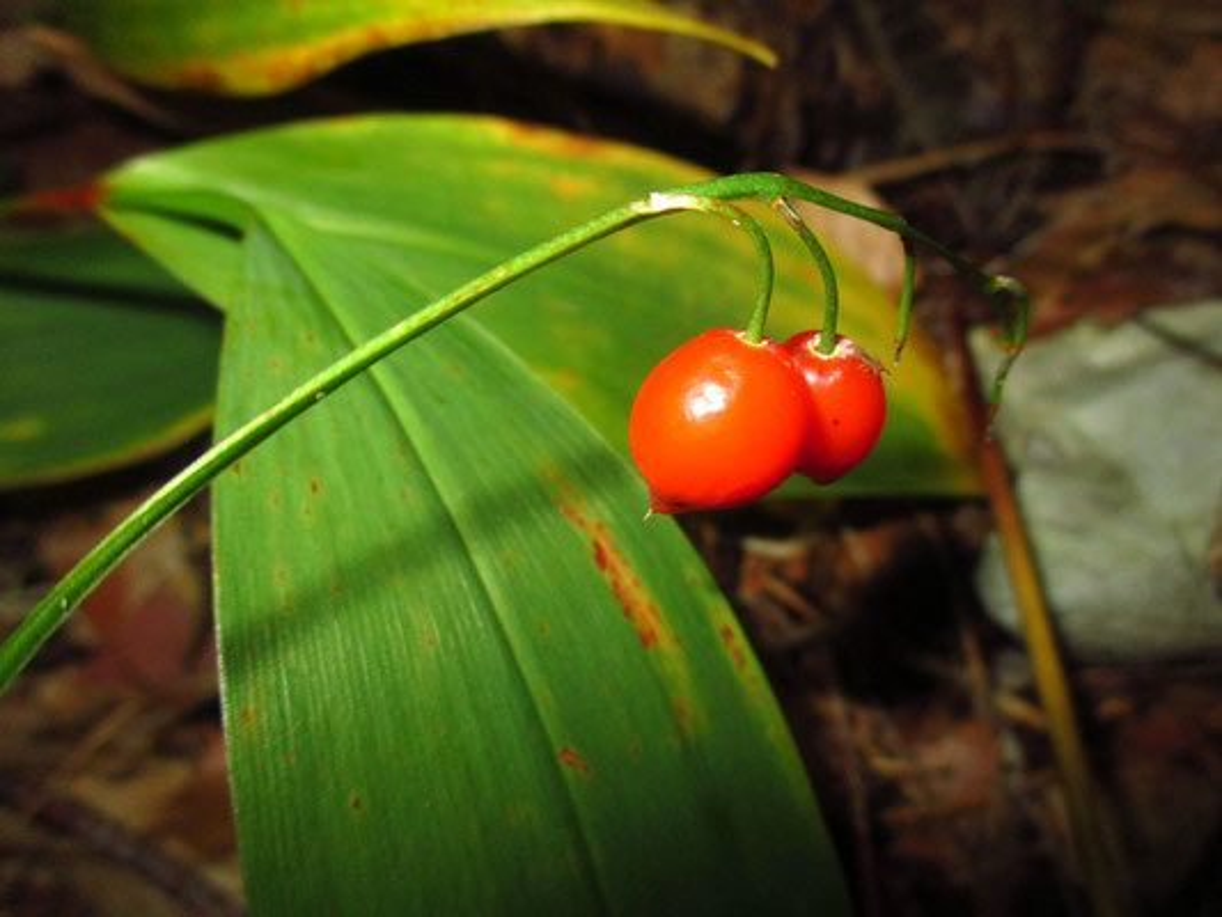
Query: Could you tell me how long the pair of red berries is in the real world?
Result: 13 millimeters
Query: camera to the pair of red berries distance pls
Result: 52 millimeters
